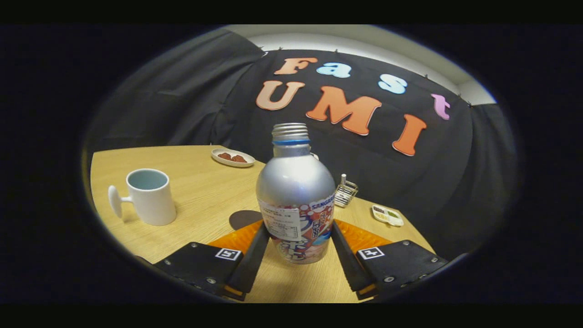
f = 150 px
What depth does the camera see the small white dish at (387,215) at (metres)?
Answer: 0.554m
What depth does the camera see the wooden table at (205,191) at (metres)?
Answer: 0.327m
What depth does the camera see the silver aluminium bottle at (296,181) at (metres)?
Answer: 0.101m
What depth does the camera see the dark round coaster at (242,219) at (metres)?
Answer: 0.283m
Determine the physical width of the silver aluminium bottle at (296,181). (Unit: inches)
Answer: 2.4in
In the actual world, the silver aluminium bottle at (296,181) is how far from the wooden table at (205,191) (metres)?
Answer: 0.329m
